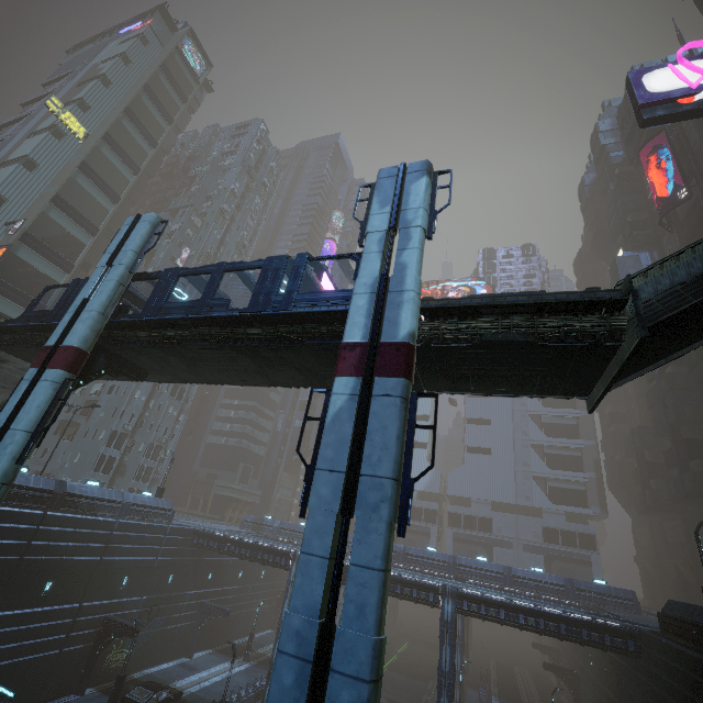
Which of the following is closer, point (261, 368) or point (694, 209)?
point (261, 368)

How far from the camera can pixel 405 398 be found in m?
9.06

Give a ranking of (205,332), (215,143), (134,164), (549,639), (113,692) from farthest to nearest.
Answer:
(215,143), (549,639), (134,164), (113,692), (205,332)

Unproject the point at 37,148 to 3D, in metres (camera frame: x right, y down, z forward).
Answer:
(-36.75, -23.75, 41.19)

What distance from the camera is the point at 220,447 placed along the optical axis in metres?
69.8

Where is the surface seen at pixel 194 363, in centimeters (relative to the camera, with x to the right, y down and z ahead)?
(-747, 55, 1678)

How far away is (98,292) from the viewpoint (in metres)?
16.2

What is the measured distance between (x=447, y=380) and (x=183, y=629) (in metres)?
41.8

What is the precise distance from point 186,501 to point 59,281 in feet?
147

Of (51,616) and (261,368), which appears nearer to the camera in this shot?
(261,368)

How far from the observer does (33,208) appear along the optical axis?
39656 mm

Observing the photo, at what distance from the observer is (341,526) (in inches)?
307

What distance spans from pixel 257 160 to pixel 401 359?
7937 cm

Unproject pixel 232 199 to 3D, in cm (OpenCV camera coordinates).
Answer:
(-2191, -2797, 6462)

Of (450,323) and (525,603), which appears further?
(525,603)

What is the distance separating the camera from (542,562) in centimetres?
5888

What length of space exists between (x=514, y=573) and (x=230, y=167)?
7813cm

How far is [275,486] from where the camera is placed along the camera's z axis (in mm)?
74188

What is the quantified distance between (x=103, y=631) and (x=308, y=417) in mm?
33403

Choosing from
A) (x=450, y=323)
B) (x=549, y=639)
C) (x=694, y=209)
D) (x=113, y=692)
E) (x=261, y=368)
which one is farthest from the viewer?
(x=549, y=639)

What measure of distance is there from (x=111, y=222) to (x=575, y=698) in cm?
8206

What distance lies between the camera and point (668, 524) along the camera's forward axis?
50.5m

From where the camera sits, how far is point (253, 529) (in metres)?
50.8
